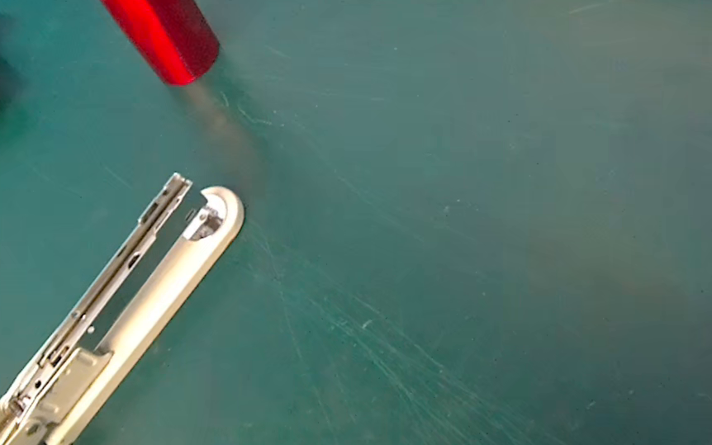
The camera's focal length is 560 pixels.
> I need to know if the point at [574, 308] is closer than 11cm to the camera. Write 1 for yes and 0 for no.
0
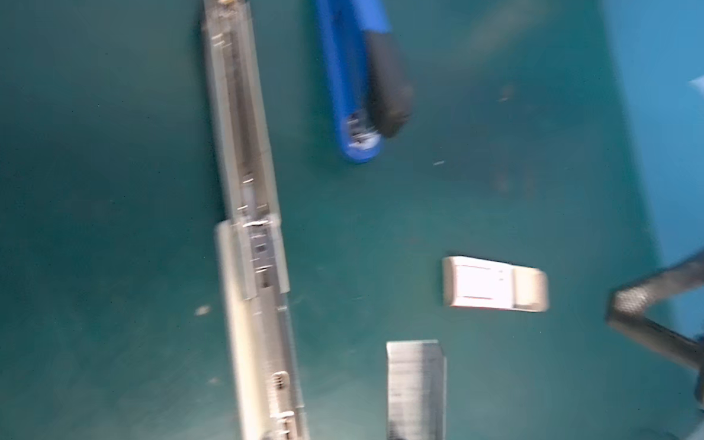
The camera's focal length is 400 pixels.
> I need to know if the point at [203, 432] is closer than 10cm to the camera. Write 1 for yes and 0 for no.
0
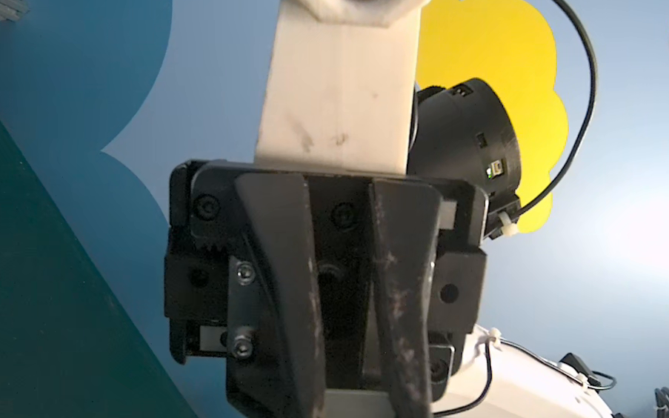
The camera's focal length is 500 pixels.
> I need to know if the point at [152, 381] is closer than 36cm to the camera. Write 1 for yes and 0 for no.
0
